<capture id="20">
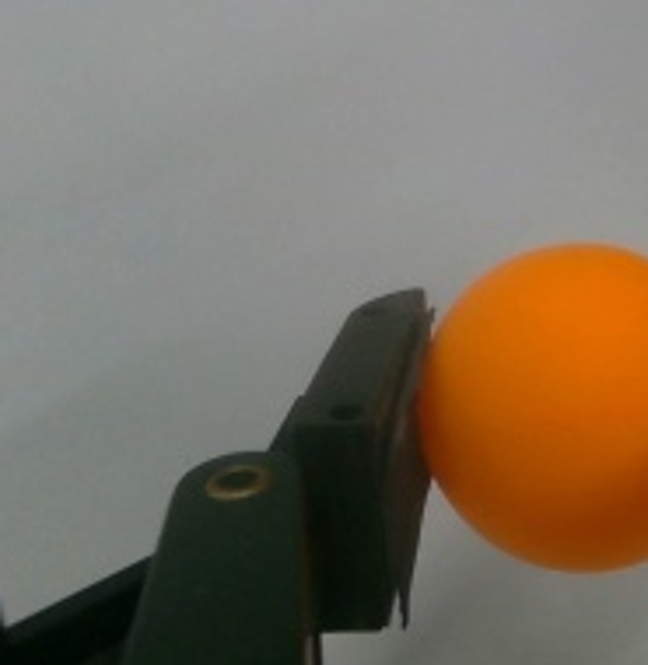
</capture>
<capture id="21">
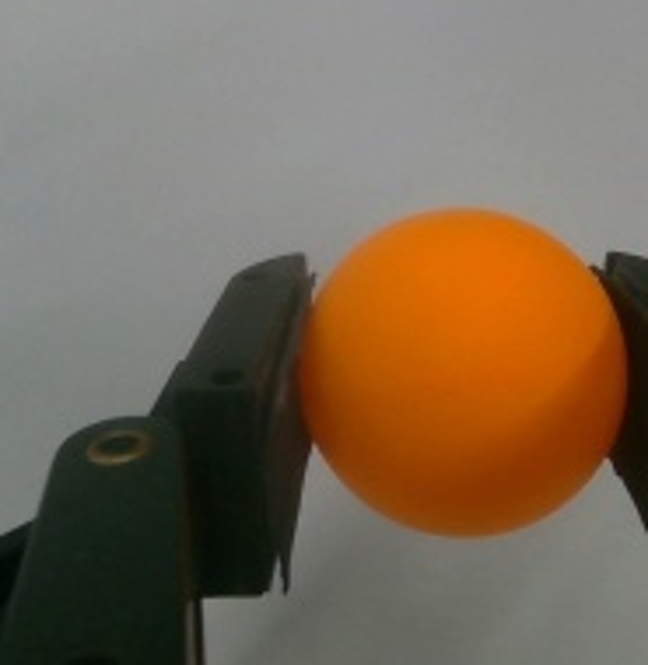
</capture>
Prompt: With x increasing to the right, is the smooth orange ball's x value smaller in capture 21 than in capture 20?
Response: yes

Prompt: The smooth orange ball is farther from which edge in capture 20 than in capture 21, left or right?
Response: left

